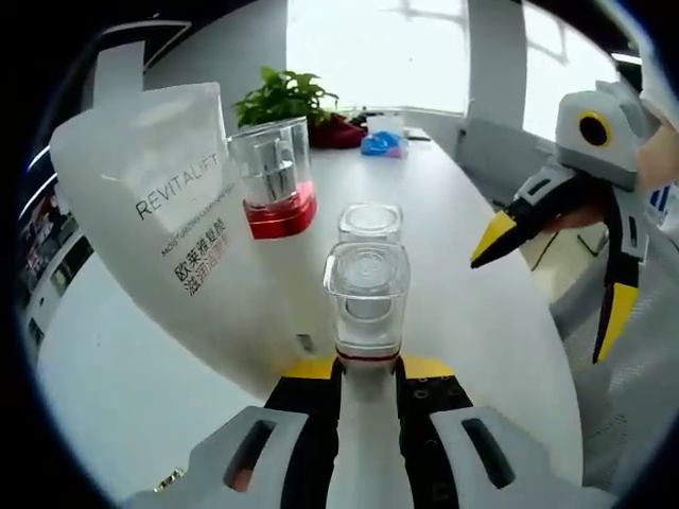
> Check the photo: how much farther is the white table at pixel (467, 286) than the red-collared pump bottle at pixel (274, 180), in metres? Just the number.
0.141
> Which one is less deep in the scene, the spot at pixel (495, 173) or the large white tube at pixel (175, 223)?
large white tube at pixel (175, 223)
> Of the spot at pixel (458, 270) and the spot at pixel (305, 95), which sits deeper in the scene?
spot at pixel (305, 95)
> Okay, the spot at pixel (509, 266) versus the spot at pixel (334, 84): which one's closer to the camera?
spot at pixel (509, 266)
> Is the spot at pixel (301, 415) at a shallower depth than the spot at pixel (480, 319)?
Yes
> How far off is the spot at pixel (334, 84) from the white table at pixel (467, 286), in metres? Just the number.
2.185
